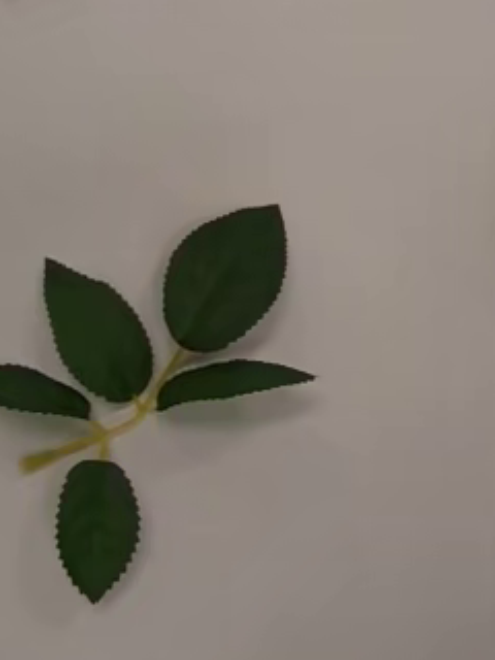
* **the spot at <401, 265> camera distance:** 0.362 m
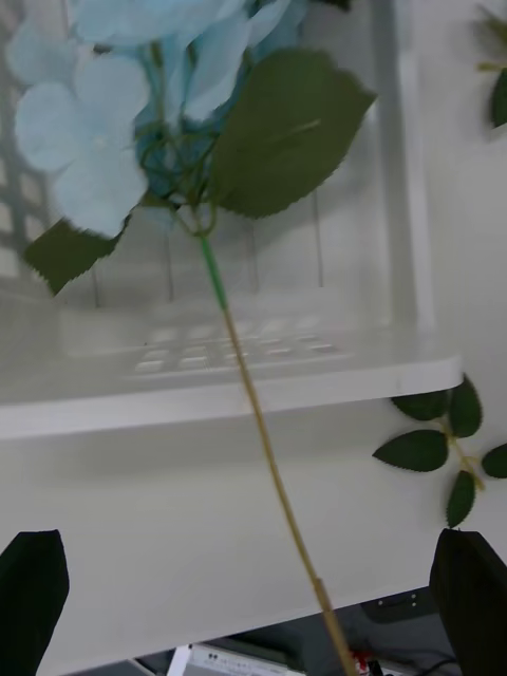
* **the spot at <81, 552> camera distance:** 0.305 m
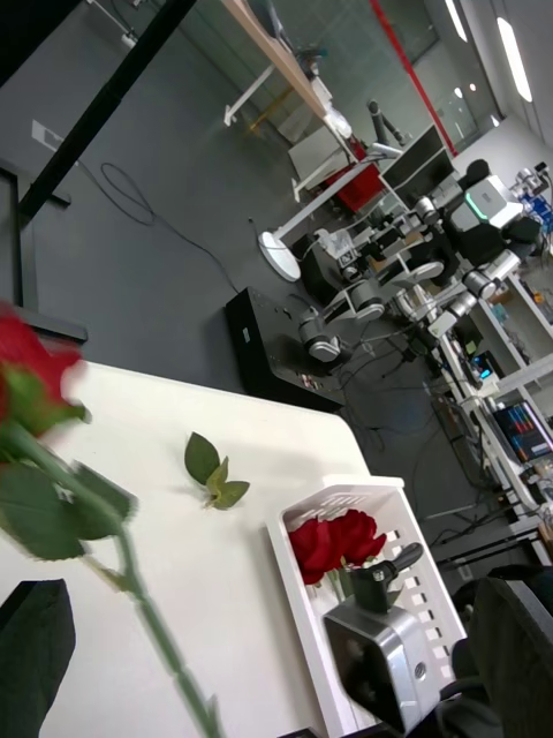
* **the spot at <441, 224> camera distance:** 2.121 m
